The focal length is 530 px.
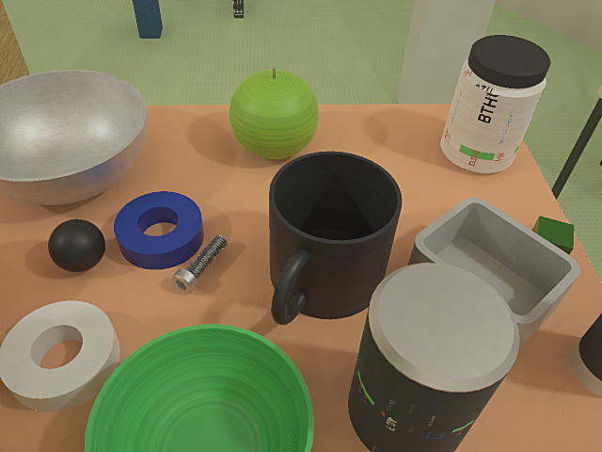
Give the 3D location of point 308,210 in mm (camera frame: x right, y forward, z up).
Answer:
(6, 422, 12)

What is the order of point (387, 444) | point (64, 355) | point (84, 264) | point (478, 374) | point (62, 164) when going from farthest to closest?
point (62, 164) → point (84, 264) → point (64, 355) → point (387, 444) → point (478, 374)

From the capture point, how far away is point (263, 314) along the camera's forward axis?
0.387 metres

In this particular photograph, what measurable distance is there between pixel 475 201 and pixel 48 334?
12.72 inches

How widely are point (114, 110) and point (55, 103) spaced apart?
5.6cm

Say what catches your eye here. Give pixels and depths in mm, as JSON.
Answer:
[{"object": "mug", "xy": [330, 213], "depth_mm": 428}, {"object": "ball", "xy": [76, 245], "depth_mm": 381}]

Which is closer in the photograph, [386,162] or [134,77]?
[386,162]

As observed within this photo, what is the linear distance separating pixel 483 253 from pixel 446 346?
7.91 inches

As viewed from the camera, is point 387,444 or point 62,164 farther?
point 62,164

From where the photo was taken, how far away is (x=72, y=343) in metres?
0.366

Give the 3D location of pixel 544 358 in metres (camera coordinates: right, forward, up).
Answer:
(0.170, 0.371, -0.092)

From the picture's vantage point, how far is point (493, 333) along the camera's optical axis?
25.5 centimetres

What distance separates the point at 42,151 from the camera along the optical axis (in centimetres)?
49.2

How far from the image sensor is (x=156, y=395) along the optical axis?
12.86 inches

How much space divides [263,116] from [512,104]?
206mm

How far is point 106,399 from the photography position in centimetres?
29.8

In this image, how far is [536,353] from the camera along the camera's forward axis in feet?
1.226

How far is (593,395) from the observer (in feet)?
1.160
